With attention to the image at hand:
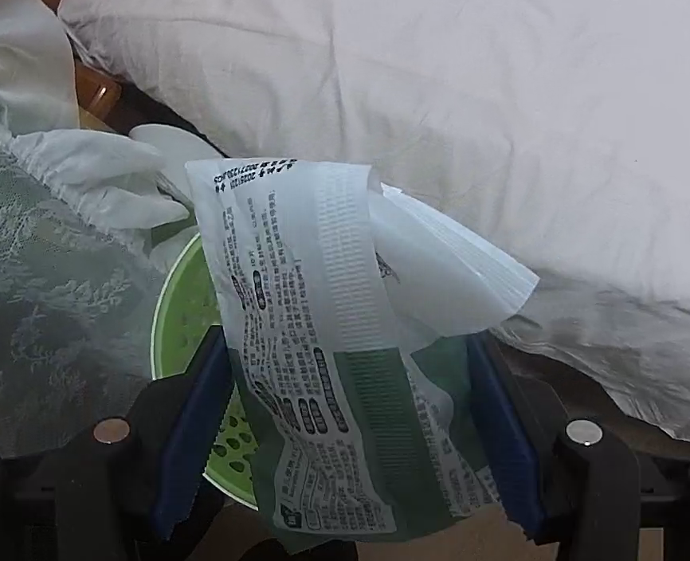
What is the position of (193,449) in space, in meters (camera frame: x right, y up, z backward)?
(-0.029, -0.033, -0.087)

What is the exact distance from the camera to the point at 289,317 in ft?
0.314

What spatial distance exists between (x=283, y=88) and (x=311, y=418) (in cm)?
40.6

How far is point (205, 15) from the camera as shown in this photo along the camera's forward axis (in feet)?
1.534

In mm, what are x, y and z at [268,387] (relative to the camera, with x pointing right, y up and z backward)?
(-16, -23, -103)

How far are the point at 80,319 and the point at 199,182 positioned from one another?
0.370 meters

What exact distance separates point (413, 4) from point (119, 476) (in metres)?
0.466

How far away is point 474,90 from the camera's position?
0.391 meters

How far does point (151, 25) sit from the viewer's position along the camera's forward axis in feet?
1.608

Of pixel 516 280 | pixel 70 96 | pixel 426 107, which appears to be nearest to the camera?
pixel 516 280

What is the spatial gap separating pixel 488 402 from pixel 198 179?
0.077 meters

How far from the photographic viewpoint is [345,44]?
0.423 metres

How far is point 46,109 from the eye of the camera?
0.267 meters

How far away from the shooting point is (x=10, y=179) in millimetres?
269

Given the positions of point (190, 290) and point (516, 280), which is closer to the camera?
point (516, 280)

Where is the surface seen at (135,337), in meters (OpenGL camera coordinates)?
(-0.205, -0.060, -0.450)

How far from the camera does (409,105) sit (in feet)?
1.321

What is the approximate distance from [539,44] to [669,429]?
501mm

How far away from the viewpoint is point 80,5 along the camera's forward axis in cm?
53.5

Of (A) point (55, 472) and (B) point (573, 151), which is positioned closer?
(A) point (55, 472)

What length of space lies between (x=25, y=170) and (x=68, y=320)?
0.575 feet

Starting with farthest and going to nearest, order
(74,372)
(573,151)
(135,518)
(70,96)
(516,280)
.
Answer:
(74,372) → (573,151) → (70,96) → (516,280) → (135,518)

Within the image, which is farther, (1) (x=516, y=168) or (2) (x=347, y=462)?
(1) (x=516, y=168)
